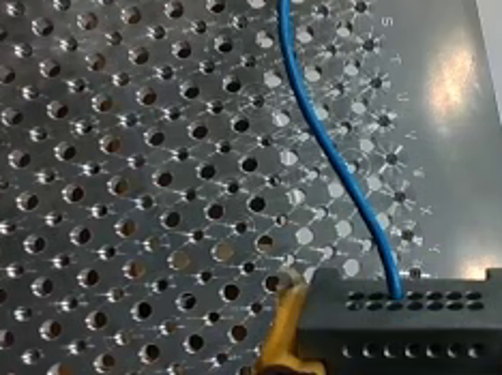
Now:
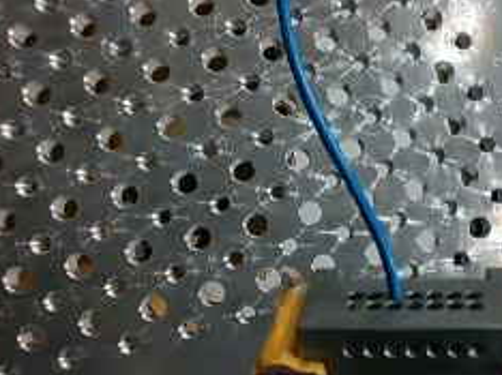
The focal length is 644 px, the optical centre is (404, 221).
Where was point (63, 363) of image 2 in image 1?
out of view
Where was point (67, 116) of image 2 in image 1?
[118, 336]
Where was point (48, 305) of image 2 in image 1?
out of view
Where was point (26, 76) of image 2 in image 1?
[90, 307]
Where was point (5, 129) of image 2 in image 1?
[72, 347]
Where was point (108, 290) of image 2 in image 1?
out of view
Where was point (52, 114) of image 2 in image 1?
[107, 335]
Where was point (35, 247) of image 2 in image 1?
out of view
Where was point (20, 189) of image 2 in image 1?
out of view
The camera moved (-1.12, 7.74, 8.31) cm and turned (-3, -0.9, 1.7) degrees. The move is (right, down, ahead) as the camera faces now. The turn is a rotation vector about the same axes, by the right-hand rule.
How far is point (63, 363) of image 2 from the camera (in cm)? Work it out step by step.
In image 1: out of view, so can't triangulate
Depth by eye ≈ 22.0 cm
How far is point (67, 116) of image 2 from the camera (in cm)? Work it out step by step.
In image 1: (118, 336)
Lens distortion: small
Corrected for the turn = (118, 336) rotated by (3, 0.9, -1.7) degrees = (135, 309)
Disparity in y = 309 − 116 = 193 px
Pixels from centre = 309 − 221 = 88 px
Depth = (focal length × move down − pixels from centre × move ahead) ÷ disparity = (644 × 7.74 − 88 × 8.31) ÷ 193 = (4984.56 − 731.28) ÷ 193 = 4253.28 ÷ 193 = 22.0 cm
